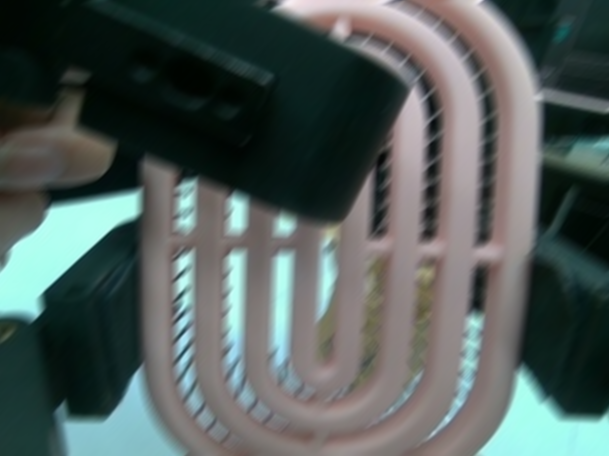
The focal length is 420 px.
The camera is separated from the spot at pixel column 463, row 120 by 72 millimeters.
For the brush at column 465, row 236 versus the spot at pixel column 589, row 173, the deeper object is the spot at pixel column 589, row 173.
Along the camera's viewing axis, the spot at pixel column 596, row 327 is 61 millimeters out.
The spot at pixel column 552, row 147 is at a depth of 1289 millimeters.
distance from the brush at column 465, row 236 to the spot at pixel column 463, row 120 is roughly 20 millimeters
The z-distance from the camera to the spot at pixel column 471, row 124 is 72 millimeters.
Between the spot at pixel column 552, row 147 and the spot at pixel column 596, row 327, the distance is 1445 millimeters.
